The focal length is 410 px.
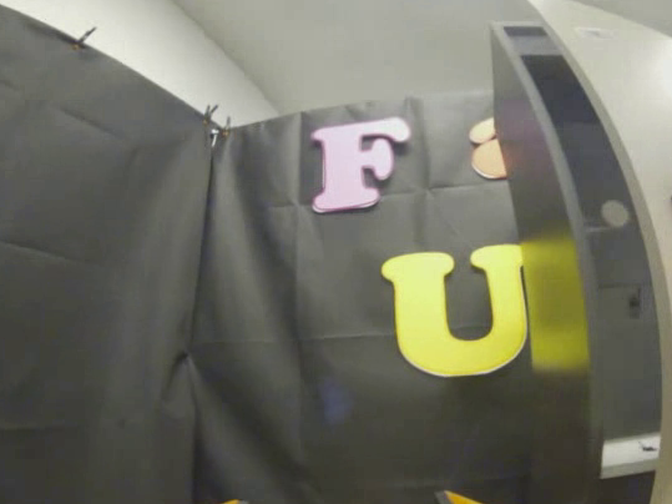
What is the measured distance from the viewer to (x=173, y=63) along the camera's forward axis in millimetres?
1713

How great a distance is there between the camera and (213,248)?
104.2 centimetres

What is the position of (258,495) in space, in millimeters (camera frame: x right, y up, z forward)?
(-191, -651, 769)

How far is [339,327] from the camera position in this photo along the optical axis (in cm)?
88.8

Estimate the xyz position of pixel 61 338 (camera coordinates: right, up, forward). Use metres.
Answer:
(-0.557, -0.172, 0.648)

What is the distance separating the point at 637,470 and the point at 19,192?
1112 millimetres

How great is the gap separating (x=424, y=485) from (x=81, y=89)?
138.7 centimetres

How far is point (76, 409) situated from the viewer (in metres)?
0.615

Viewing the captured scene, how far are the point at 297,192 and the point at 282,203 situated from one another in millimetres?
55

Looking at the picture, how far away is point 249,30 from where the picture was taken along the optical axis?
208.3cm

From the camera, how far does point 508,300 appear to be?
2.594 feet

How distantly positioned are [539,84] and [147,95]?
104.5 cm

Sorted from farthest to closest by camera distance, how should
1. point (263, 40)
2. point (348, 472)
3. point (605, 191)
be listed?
1. point (263, 40)
2. point (348, 472)
3. point (605, 191)

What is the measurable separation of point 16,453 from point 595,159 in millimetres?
1303

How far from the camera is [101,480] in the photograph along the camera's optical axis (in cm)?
58.3

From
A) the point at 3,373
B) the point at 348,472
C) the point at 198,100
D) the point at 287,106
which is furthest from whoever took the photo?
the point at 287,106

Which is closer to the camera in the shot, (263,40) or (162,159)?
(162,159)

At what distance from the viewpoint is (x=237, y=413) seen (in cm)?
85.2

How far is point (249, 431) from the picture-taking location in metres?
0.835

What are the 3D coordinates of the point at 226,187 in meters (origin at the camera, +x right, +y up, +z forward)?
(-0.324, 0.225, 1.147)

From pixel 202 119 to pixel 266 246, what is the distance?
602 millimetres

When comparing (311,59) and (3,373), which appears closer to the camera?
(3,373)

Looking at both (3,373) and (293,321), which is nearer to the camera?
(3,373)
